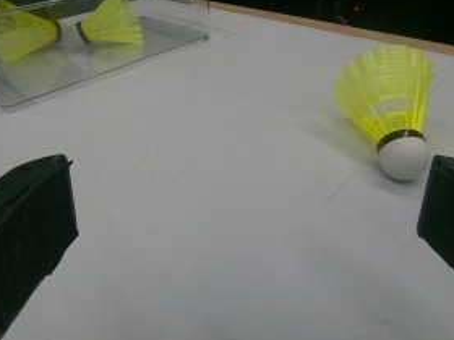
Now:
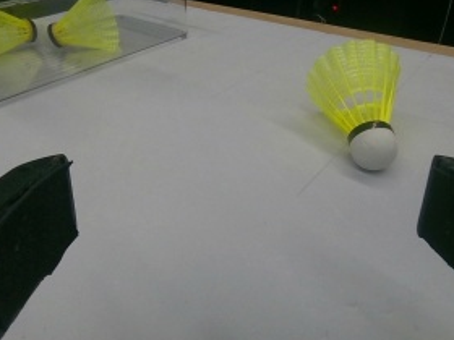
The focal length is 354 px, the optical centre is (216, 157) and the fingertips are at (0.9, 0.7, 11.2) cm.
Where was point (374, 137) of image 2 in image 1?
[405, 146]
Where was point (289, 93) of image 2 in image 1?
[314, 97]
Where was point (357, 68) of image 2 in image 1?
[388, 74]
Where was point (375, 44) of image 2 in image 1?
[407, 50]
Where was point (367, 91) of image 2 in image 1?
[398, 98]
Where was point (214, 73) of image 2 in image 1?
[237, 76]
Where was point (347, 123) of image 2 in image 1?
[376, 131]
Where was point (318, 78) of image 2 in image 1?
[346, 83]
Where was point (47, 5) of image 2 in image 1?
[73, 6]
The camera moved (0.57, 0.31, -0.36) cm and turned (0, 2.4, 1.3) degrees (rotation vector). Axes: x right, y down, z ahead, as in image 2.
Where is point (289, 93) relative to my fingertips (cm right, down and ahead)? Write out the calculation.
Same point in image 1: (314, 97)
Lens distortion: small
Without the rotation = (314, 97) rotated by (0, -2.4, -1.3) degrees = (297, 96)
Disparity in x = 297 - 289 = 8 px, too small to triangulate
Depth: about 30.7 cm
Right of the camera = (x - centre x) * depth / focal length = (289 - 216) * 30.7 / 354 = 6.3 cm
Down from the camera = (y - centre y) * depth / focal length = (93 - 157) * 30.7 / 354 = -5.6 cm
Offset = (right, down, depth) - fingertips = (6.3, -5.6, 30.7) - (0.9, 0.7, 11.2) = (5.4, -6.3, 19.5) cm
Is that point where the fingertips would close? no
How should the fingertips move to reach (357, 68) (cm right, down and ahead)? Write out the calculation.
Same point in image 1: (388, 74)
Lens distortion: small
Without the rotation = (388, 74) rotated by (0, -2.4, -1.3) degrees = (368, 72)
Disparity in x = 368 - 357 = 11 px
Pixels from centre = 368 - 216 = 152 px
Depth = (focal length * move right - pixels from centre * move ahead) / disparity = (354 * 0.57 - 152 * (-0.36)) / 11 = (201.78 - (-54.72)) / 11 = 256.5 / 11 = 23.3 cm
Right of the camera = (x - centre x) * depth / focal length = (357 - 216) * 23.3 / 354 = 9.3 cm
Down from the camera = (y - centre y) * depth / focal length = (68 - 157) * 23.3 / 354 = -5.9 cm
Offset = (right, down, depth) - fingertips = (9.3, -5.9, 23.3) - (0.9, 0.7, 11.2) = (8.4, -6.6, 12.1) cm
Is that point where the fingertips would close? no
